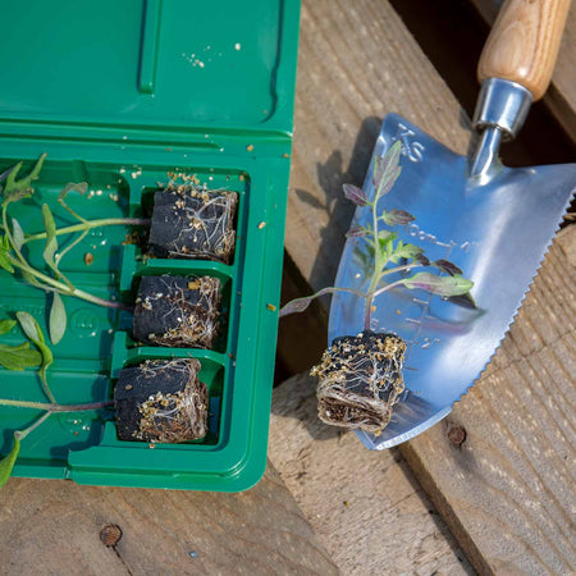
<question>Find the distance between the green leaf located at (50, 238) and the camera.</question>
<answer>Close to 13.2 inches.</answer>
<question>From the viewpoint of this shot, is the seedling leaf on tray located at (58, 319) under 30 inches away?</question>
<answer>Yes.</answer>
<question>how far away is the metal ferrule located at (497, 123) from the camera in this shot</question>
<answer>Its depth is about 14.1 inches.</answer>
